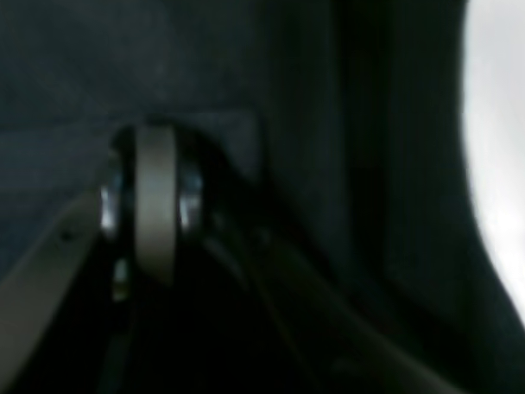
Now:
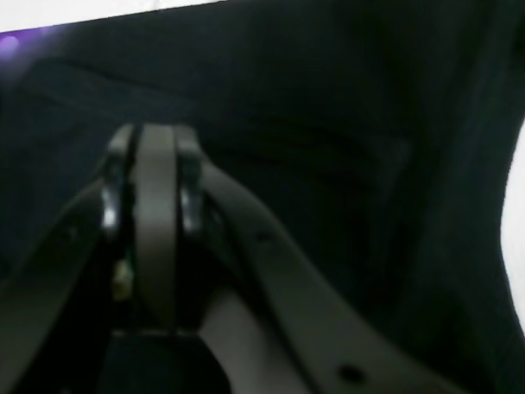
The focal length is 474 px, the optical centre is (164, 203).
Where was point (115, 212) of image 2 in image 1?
on the gripper
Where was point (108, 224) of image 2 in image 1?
on the gripper
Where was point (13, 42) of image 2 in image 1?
out of view
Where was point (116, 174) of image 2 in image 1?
on the gripper
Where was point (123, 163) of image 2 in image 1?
on the gripper
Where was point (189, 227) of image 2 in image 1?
on the gripper
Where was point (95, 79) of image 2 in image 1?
out of view
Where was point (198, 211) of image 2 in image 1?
on the gripper
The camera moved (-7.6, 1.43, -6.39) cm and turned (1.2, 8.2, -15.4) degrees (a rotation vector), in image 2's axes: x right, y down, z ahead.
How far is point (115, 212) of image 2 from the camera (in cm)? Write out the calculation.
Same point in image 1: it moves with the camera, so can't triangulate
Depth ≈ 9.3 cm
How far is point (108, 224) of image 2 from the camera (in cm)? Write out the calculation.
Same point in image 1: it moves with the camera, so can't triangulate
Depth ≈ 9.1 cm
